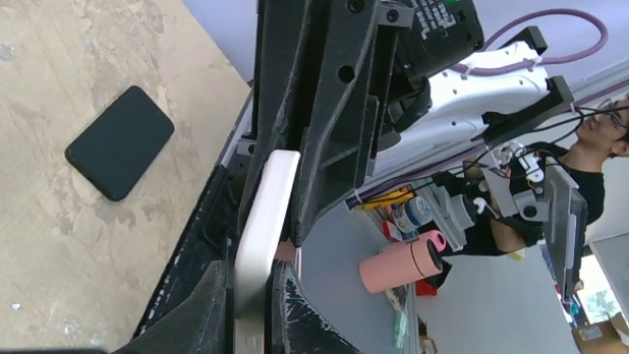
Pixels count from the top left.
**Estimate depth: the phone. (in cm)**
44.5 cm

**Looking at the picture, what's the actual width of the phone, in cm?**
7.0 cm

